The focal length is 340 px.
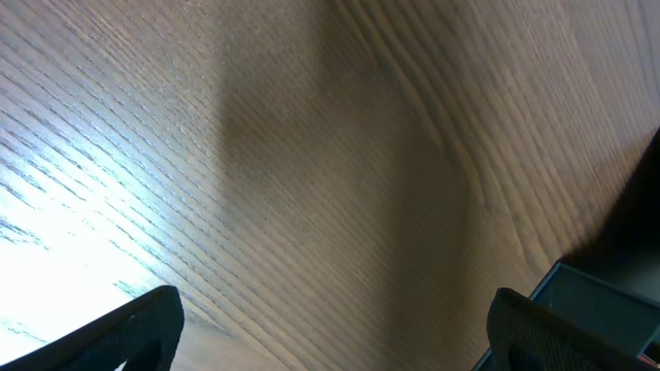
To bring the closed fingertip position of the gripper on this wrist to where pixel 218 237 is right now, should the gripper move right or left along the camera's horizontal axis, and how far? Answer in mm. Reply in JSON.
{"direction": "left", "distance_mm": 65}

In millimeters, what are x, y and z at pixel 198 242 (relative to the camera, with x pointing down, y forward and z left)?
(32, 190, 76)

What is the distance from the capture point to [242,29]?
0.175m

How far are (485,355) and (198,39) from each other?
32.9 centimetres

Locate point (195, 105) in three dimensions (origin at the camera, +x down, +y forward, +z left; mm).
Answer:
(-42, 175, 72)

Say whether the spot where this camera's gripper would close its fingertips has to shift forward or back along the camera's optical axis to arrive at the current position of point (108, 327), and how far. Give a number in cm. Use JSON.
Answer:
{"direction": "back", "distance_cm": 2.8}

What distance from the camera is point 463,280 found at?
267 mm

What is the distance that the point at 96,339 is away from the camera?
63mm

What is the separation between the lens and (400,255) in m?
0.240

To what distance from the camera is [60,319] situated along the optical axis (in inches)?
6.82

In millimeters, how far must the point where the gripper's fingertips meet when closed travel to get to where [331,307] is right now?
143

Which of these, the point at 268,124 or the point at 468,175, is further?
the point at 468,175

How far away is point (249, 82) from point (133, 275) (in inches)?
4.82

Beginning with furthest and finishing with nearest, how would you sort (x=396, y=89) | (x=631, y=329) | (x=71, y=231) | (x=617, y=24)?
(x=617, y=24), (x=631, y=329), (x=396, y=89), (x=71, y=231)

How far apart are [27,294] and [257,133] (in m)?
0.140

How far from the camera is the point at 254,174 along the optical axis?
0.193m

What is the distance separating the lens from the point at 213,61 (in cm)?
17.3

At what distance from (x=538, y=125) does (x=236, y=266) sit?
0.247m

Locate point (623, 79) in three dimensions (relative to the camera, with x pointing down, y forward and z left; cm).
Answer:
(-9.1, 28.5, -24.9)

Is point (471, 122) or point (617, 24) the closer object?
point (471, 122)

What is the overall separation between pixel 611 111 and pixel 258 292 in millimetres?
326

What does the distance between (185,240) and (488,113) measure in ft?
0.719

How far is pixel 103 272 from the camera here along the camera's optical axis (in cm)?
17.6

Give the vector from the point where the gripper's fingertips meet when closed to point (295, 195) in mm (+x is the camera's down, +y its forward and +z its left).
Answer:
(-28, 108, 22)

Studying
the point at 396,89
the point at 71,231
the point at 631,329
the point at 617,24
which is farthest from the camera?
the point at 617,24

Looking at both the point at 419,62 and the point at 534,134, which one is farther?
the point at 534,134

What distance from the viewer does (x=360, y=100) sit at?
0.674 ft
